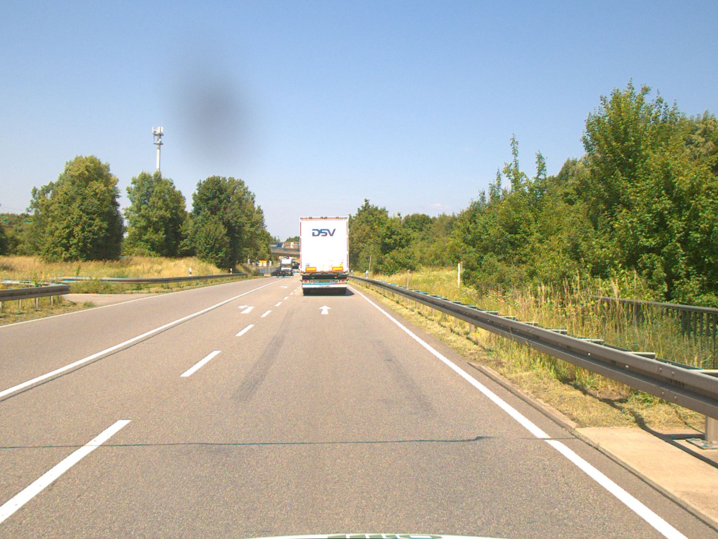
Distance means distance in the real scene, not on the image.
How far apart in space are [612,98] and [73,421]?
14.9 meters

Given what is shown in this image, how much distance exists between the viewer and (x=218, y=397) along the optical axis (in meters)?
8.43

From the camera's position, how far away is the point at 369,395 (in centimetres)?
868

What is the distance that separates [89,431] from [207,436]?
1.10m

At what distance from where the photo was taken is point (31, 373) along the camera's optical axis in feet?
33.3

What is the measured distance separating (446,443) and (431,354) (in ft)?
21.1

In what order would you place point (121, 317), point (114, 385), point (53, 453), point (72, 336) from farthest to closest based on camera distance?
1. point (121, 317)
2. point (72, 336)
3. point (114, 385)
4. point (53, 453)

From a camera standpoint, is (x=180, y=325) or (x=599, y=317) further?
(x=180, y=325)

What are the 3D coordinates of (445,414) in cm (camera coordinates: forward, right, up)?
(750, 89, -143)

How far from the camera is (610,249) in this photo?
53.6ft

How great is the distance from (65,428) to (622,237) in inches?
499

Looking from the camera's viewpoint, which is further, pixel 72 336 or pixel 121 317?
pixel 121 317

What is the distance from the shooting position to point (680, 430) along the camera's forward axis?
6629 millimetres

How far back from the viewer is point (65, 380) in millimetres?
9480

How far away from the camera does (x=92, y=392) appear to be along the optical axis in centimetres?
860

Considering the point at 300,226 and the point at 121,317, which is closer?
the point at 121,317

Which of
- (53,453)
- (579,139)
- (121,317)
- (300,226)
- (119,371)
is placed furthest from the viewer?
(300,226)

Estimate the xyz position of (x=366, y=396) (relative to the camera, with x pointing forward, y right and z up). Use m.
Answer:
(8.59, 0.09, -1.43)

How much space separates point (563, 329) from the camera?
9.98m

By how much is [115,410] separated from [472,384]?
177 inches

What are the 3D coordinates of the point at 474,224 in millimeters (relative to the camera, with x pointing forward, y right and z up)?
(34251, 5435, 2014)

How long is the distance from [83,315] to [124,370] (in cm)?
1251

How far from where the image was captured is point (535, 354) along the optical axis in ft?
34.5
